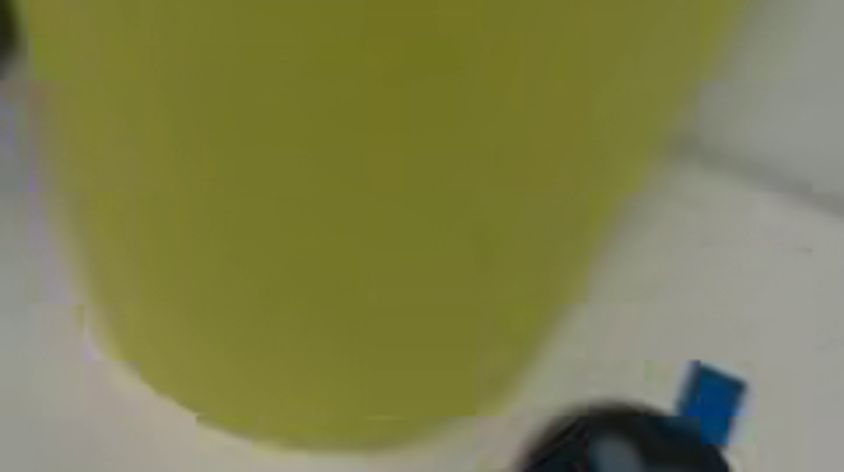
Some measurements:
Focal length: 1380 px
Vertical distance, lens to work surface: 14.0 inches
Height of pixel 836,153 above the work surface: 0.9 inches
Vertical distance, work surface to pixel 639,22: 7.0 inches
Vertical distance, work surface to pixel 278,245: 4.1 inches
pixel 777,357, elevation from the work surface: 0.0 inches
